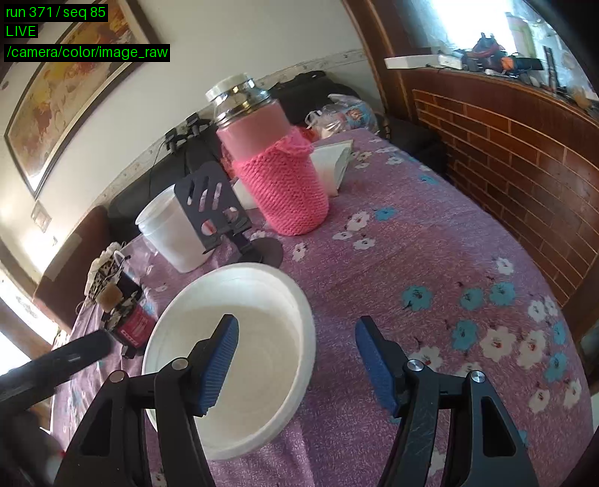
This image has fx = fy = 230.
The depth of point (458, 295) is 13.9 centimeters.
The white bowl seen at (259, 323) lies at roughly 18.9 centimeters from the camera.
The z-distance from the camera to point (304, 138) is 20.5 centimeters.
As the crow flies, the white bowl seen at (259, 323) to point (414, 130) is 99.8 centimeters.
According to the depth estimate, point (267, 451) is 12.3 centimeters from the camera.
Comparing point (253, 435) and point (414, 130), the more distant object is point (414, 130).
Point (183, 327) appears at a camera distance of 18.5 centimeters.
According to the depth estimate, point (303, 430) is 12.7 centimeters from the camera.
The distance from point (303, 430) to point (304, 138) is 25.0 centimeters.
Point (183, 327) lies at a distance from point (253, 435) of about 12.6 centimeters.
